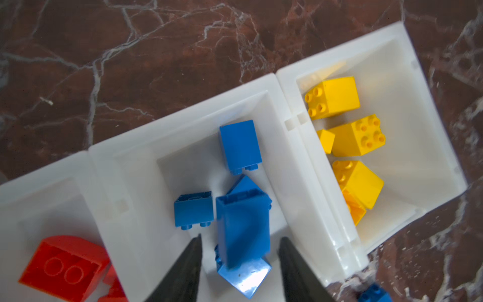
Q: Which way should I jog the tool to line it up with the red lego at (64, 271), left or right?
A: That's left.
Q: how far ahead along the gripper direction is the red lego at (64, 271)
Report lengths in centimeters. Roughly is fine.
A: Still 2 centimeters.
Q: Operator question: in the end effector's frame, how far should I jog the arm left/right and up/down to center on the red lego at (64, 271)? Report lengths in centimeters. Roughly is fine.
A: Move the gripper 14 centimeters to the left and 5 centimeters down.
